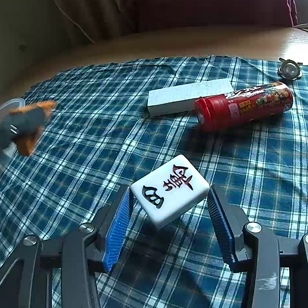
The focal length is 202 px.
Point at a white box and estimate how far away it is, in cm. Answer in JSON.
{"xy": [187, 100], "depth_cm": 19.8}
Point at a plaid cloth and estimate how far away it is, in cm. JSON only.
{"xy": [284, 201], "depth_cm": 12.3}
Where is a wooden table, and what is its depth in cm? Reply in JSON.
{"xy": [203, 41], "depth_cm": 33.4}
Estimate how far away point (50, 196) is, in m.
0.170
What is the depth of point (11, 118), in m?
0.115
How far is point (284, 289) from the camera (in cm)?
8.1
